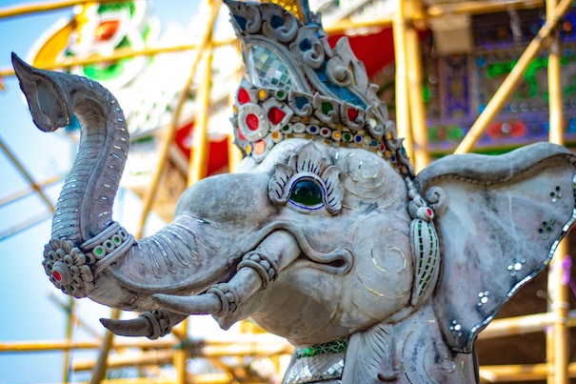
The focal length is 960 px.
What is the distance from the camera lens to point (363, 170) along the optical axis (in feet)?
6.16

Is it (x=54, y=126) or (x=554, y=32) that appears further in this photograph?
(x=554, y=32)

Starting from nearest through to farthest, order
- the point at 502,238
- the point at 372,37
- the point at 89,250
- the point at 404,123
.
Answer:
the point at 89,250 < the point at 502,238 < the point at 404,123 < the point at 372,37

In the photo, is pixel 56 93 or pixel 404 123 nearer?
pixel 56 93

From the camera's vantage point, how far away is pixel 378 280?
1802mm

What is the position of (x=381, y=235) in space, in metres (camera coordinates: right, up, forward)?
(0.18, -0.08, 1.83)

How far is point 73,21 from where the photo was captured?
5.62 meters

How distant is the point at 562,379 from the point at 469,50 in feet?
7.69

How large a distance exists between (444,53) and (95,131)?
3.80 m

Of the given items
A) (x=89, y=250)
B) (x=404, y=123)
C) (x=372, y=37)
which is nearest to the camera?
(x=89, y=250)

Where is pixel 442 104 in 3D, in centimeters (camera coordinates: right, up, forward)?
(84, 48, 522)

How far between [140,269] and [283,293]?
0.95 feet

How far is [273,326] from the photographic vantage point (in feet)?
6.01

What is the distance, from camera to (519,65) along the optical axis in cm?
390

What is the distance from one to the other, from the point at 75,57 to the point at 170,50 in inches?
28.8

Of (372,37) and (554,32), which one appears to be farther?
(372,37)

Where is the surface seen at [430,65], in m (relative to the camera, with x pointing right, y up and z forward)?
(0.79, 0.70, 5.34)

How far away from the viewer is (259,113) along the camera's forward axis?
6.41ft

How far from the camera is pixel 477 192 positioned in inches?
79.0

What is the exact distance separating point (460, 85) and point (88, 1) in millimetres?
2030

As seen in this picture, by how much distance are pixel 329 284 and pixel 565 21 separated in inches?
144

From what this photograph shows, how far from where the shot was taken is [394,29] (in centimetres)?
425

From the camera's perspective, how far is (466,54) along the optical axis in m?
5.23
